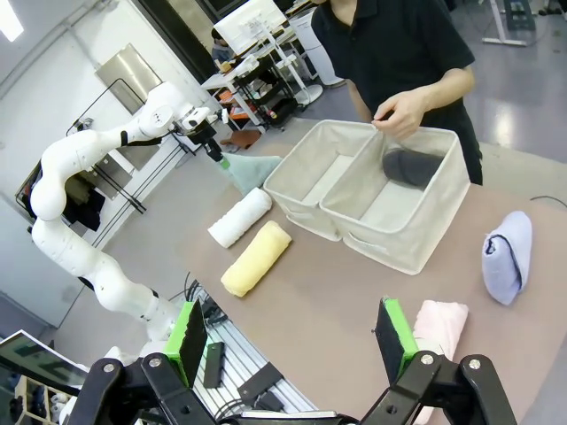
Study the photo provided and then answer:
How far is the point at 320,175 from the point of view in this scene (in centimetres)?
97.2

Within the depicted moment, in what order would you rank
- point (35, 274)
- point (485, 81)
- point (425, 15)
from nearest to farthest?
point (425, 15) → point (485, 81) → point (35, 274)

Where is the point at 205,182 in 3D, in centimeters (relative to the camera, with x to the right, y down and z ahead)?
(-83.6, -40.6, 338.9)

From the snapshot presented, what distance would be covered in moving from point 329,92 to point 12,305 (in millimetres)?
4856

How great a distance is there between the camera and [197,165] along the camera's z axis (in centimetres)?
384.4

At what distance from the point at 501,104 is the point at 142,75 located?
395.3 cm

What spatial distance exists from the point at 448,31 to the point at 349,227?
19.72 inches

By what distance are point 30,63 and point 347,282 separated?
428.5cm

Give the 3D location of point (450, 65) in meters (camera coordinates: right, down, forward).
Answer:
(0.384, -0.359, 0.615)

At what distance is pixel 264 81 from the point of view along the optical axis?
3.23 meters

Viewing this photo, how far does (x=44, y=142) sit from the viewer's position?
311.6 centimetres

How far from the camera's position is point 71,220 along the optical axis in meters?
3.43

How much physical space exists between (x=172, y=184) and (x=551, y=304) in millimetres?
4005

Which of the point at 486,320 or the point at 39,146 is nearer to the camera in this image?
the point at 486,320

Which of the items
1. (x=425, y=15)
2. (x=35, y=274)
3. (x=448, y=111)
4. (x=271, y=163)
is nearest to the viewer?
(x=425, y=15)

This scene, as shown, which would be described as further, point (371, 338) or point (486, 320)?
point (371, 338)

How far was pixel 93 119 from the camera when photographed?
3405mm

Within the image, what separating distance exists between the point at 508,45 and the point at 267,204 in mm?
2927

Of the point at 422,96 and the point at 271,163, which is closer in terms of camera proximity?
the point at 422,96

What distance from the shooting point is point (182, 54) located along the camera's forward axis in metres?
3.75

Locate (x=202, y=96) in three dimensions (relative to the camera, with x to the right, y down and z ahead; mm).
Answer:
(-1134, -1736, 4183)

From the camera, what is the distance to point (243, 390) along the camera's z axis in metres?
0.80

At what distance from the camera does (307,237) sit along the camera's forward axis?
851 mm
